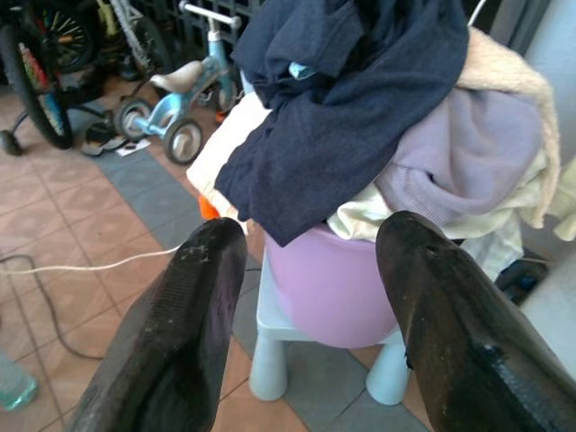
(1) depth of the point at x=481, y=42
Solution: 31.9 cm.
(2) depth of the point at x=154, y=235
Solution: 118.9 cm.
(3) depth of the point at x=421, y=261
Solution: 7.6 cm.
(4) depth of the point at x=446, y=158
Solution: 26.7 cm.
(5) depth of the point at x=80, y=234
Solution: 119.1 cm.
